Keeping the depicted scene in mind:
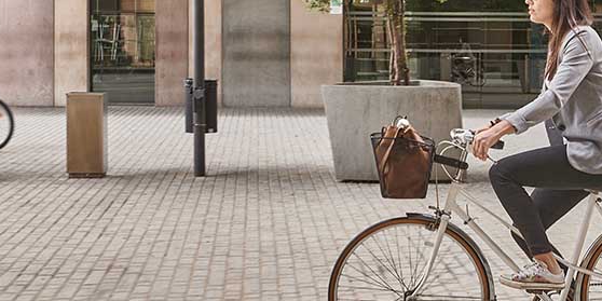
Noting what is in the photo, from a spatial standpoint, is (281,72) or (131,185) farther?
(281,72)

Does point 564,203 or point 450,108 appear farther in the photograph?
point 450,108

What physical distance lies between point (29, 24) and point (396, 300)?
23.4 meters

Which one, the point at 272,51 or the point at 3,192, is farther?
the point at 272,51

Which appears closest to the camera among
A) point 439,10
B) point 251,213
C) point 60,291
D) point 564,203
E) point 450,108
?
point 564,203

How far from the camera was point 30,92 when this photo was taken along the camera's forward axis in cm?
2776

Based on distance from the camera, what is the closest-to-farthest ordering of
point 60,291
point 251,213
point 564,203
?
point 564,203, point 60,291, point 251,213

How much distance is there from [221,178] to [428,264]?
866 centimetres

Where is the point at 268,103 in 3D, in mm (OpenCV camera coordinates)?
(-714, -1030, 27745)

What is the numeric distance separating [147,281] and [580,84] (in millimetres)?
3411

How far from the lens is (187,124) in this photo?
46.9ft

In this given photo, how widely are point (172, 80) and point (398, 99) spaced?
49.6 feet

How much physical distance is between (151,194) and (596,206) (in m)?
7.43

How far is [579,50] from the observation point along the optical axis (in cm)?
530

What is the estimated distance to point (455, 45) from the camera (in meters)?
27.4

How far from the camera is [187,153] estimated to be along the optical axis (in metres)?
16.8

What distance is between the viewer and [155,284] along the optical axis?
25.3 feet

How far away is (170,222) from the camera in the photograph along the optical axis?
10.4 metres

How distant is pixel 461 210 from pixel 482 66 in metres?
22.4

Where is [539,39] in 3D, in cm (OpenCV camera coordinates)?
(508, -236, 2716)

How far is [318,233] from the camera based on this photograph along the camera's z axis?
983 centimetres

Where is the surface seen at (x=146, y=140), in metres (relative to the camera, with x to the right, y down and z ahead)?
(-2.28, -0.14, 18.86)

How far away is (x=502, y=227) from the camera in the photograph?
31.3 feet
